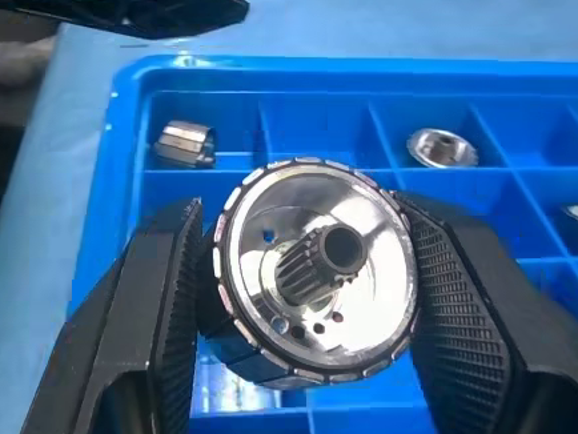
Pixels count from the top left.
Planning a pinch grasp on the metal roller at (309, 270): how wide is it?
It's about 3.5 cm across.

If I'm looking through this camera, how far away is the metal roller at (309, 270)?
Depth: 8.3 cm.

